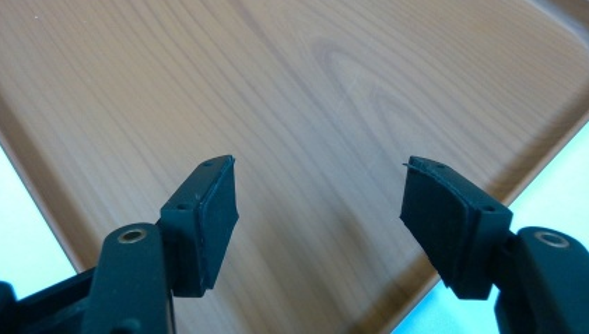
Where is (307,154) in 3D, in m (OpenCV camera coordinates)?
(0.006, -0.006, 0.137)

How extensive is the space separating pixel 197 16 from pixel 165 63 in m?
0.033

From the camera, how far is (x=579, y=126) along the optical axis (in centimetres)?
14.1

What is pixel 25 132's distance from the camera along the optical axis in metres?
0.138

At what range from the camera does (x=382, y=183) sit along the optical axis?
13.3cm

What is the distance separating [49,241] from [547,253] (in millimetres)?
164

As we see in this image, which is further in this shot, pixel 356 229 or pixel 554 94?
pixel 554 94

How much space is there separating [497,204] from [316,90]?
97 mm

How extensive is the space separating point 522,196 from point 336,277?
90 millimetres

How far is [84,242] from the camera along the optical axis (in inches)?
4.82

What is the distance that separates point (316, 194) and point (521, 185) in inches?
3.52

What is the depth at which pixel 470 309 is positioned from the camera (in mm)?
117

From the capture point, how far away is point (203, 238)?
6.9 centimetres

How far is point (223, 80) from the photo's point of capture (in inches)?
5.87

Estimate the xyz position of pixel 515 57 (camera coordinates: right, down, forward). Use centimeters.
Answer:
(11.4, -5.7, 15.6)

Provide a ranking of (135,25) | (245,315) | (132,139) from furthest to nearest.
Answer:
(135,25) → (132,139) → (245,315)

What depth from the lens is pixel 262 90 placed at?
148 millimetres

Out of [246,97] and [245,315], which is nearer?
[245,315]

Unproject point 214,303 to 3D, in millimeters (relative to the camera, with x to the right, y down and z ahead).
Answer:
(-31, 53, 117)

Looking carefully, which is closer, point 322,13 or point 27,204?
point 27,204

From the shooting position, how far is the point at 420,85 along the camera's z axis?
150 millimetres

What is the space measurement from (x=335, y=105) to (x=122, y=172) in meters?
0.101

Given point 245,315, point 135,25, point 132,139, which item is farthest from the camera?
point 135,25
